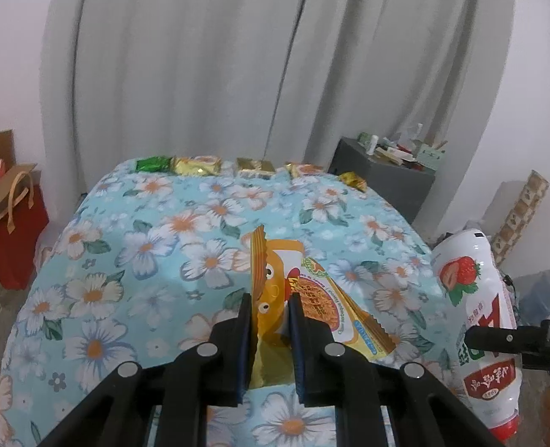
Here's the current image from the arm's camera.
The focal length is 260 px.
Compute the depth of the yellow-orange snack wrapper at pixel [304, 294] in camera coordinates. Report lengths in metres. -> 0.126 m
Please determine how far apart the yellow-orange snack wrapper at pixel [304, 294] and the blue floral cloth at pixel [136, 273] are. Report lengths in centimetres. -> 19.1 cm
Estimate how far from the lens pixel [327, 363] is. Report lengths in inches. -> 2.8 in
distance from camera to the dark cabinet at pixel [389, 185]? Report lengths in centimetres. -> 122.8 cm
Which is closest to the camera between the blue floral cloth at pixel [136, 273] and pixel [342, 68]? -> the blue floral cloth at pixel [136, 273]
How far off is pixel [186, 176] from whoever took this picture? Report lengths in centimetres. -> 41.9 cm
